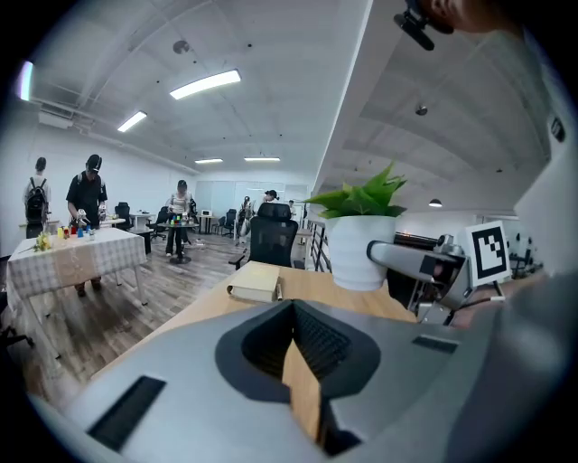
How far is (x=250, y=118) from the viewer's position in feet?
9.73

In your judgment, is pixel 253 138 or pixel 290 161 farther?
pixel 290 161

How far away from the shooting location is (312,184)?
5204 millimetres

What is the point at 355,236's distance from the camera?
154 mm

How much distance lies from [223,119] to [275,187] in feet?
9.67

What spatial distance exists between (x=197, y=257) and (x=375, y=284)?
10.821ft

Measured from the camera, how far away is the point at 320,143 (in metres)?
4.00

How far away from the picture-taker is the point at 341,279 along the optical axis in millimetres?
176

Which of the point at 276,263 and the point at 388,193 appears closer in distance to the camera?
the point at 388,193

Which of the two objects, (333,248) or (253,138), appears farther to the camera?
(253,138)

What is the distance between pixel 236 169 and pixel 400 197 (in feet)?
25.07

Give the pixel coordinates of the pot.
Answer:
[359, 253]

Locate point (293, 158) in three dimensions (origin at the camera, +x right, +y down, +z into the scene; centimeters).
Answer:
(20.4, -298.9, 505.9)

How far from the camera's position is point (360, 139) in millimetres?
3194

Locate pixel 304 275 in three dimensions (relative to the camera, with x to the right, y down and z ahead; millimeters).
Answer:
(83, 222, 690)

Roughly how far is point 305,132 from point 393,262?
4596 millimetres

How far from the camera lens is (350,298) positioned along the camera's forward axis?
1.589 ft

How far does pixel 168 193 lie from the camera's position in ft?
13.47
